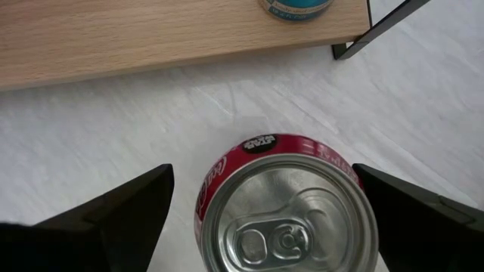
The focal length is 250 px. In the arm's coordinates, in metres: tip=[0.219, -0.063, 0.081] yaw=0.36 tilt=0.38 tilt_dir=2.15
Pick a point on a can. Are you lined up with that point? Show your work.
Can: at (284, 217)
Spot straight below the gripper: (264, 177)
Error right in the picture ≈ 0.006 m
Error up in the picture ≈ -0.010 m
Picture right, in the arm's axes = (cos(yaw), sin(yaw)) = (cos(0.36), sin(0.36)) = (0.936, 0.352)
Picture up, in the arm's axes = (-sin(yaw), cos(yaw)) = (-0.352, 0.936)
Move = error right × picture right + error up × picture up = 0.006 × (0.936, 0.352) + (-0.010) × (-0.352, 0.936) = (0.009, -0.007) m
New position = tip + move = (0.219, -0.063) + (0.009, -0.007) = (0.228, -0.070) m
Length of the move = √(0.009² + (-0.007)²) = 0.011 m
Lined up (within 0.02 m)? 0.011 < 0.02, so yes
